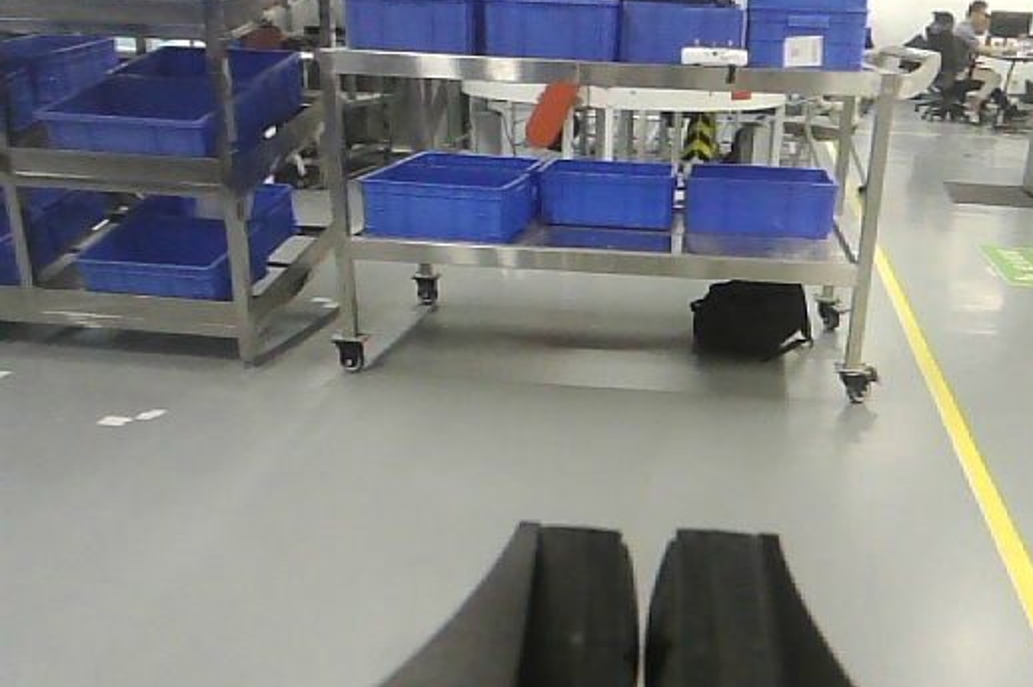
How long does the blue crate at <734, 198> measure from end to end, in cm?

It's 44.0 cm long.

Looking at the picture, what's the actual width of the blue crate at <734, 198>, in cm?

Best guess: 21.5 cm.

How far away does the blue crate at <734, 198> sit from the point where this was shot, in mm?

The camera is 2886 mm from the blue crate at <734, 198>.

